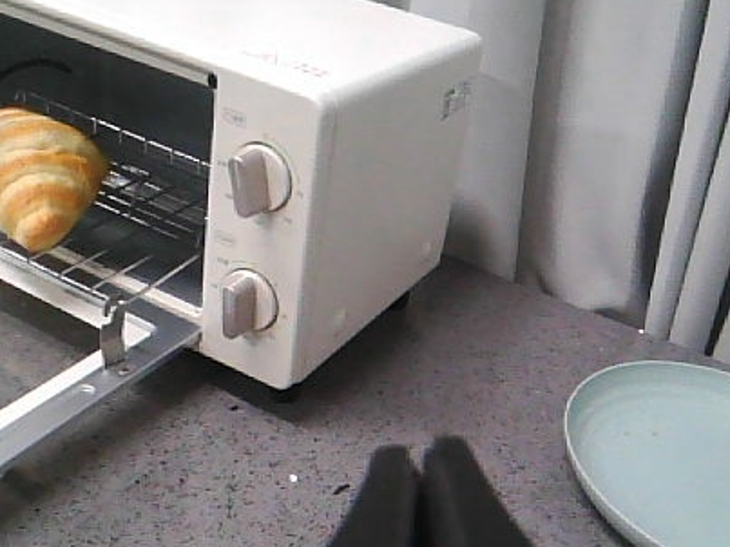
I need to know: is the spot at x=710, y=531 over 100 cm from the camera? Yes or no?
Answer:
No.
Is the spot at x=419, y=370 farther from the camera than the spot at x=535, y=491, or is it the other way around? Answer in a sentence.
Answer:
In this photo, of the spot at x=419, y=370 and the spot at x=535, y=491, the more distant one is the spot at x=419, y=370.
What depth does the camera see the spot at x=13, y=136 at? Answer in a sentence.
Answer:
The spot at x=13, y=136 has a depth from the camera of 53.6 cm.
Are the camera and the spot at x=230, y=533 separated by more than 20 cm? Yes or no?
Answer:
Yes.
